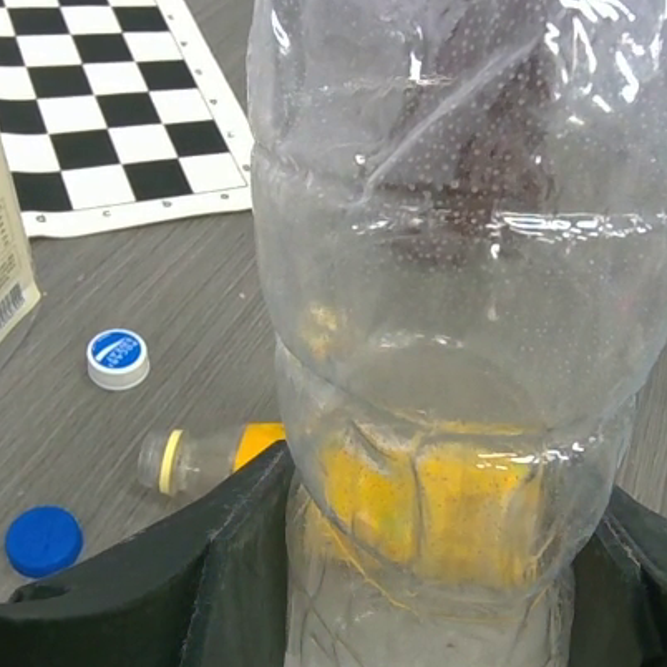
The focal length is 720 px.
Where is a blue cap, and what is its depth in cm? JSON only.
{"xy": [42, 535], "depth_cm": 31.5}
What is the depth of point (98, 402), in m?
0.371
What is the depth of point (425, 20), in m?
0.073
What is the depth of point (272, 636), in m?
0.119
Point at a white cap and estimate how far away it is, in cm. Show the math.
Location: (116, 355)
Endpoints: (87, 360), (148, 360)
Apparent span = 148 - 87 = 61 px
Physical span: about 3.0 cm
Depth = focal length * physical span / apparent span = 720 * 3.0 / 61 = 35.4 cm
